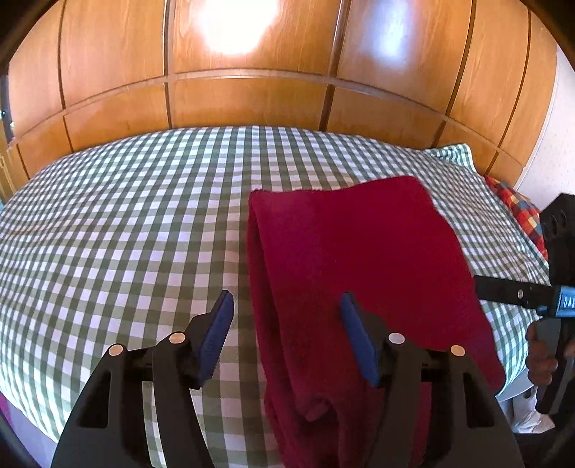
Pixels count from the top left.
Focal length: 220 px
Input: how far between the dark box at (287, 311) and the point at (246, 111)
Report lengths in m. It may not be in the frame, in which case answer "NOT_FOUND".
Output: NOT_FOUND
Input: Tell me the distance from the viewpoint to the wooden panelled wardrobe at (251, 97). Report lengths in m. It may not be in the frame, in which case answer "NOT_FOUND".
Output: 0.445 m from the camera.
